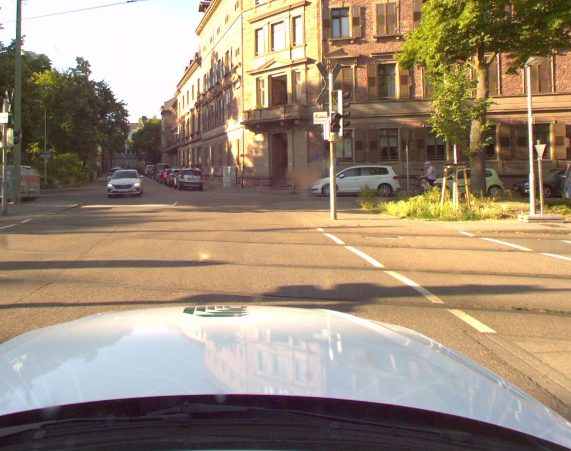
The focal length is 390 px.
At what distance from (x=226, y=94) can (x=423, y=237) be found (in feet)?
88.9

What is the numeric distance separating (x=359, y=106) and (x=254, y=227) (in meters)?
17.5

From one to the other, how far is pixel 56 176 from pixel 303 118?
21.2m

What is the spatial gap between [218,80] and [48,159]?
59.0 feet

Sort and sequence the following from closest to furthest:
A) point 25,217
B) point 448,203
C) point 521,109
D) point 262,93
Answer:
point 25,217, point 448,203, point 521,109, point 262,93

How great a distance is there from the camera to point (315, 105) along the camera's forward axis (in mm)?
25014

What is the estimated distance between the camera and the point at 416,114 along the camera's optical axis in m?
24.7

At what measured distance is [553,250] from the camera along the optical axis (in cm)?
791

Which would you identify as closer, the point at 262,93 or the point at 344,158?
the point at 344,158

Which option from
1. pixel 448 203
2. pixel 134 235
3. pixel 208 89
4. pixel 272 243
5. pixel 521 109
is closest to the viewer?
pixel 272 243

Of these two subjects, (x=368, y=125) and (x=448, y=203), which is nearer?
(x=448, y=203)

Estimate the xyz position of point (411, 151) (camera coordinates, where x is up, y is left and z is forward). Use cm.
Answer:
(453, -738, 2505)

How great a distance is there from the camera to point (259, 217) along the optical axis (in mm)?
11932

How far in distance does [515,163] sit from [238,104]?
18.0 meters

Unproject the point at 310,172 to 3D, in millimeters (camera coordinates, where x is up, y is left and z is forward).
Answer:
(3445, -1477, 25869)

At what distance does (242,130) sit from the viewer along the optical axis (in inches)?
1121

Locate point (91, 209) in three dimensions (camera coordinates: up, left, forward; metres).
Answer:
(0.50, 7.40, 13.96)

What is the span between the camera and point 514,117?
24703mm

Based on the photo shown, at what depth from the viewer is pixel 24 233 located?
8531mm

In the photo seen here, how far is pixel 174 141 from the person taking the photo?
64.1m

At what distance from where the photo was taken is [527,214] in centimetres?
1231

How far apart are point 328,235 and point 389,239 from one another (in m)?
1.19
